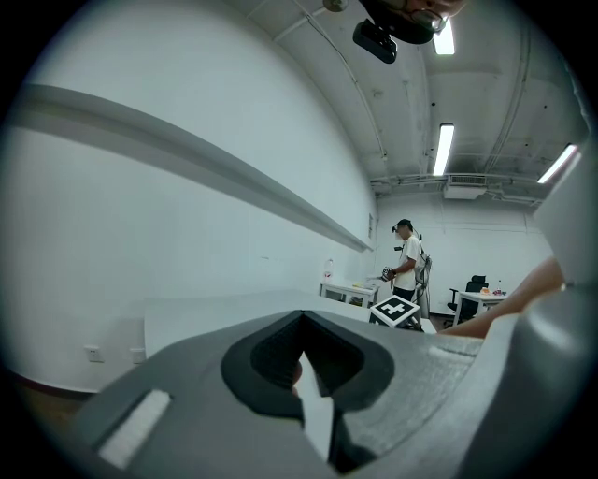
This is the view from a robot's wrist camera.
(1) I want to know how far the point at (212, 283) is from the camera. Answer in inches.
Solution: 26.9 in
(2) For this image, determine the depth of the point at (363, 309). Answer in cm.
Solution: 79.4 cm
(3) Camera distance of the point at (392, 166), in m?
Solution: 2.549 m
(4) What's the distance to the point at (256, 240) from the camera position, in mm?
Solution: 920 mm
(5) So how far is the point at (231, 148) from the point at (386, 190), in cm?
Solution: 370.8 cm
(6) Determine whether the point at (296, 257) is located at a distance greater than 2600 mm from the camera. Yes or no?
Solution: No
